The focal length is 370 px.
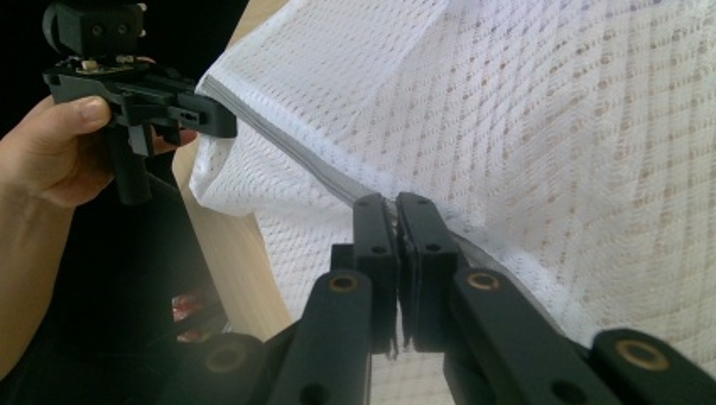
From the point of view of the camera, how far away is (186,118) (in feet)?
0.578

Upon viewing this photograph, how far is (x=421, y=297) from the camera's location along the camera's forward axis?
0.248 feet

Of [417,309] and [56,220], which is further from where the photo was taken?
[56,220]

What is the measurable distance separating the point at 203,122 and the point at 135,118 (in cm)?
3.2

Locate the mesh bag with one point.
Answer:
(541, 127)

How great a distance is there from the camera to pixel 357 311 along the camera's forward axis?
0.059 meters

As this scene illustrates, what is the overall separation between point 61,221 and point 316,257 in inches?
7.11

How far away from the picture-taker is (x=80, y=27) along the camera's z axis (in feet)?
0.554

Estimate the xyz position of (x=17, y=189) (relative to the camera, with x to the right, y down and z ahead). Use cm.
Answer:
(-18.9, -0.7, 20.4)

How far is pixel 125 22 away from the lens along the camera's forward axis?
18.7 centimetres

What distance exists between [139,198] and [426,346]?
22.6 cm

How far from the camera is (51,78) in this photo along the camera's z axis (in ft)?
0.573

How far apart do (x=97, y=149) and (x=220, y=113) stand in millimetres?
101

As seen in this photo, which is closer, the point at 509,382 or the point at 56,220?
the point at 509,382

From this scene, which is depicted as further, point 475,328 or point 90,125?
point 90,125

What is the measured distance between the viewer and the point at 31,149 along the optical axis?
185mm

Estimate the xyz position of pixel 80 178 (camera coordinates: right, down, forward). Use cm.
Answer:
(-16.3, -1.4, 21.4)

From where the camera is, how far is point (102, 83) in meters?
0.170
